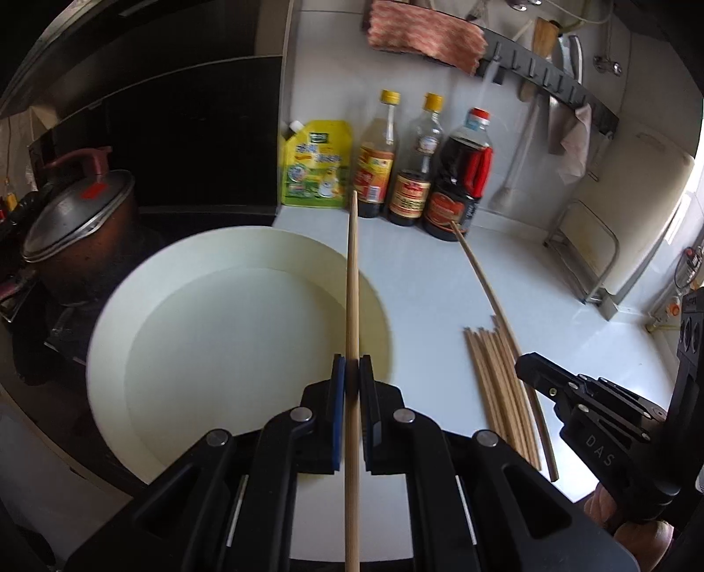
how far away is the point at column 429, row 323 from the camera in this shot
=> ~34.5 cm
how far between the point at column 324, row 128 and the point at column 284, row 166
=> ~10.6 cm
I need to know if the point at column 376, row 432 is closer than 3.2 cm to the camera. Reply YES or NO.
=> NO
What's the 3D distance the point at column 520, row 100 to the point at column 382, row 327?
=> ~54.1 cm
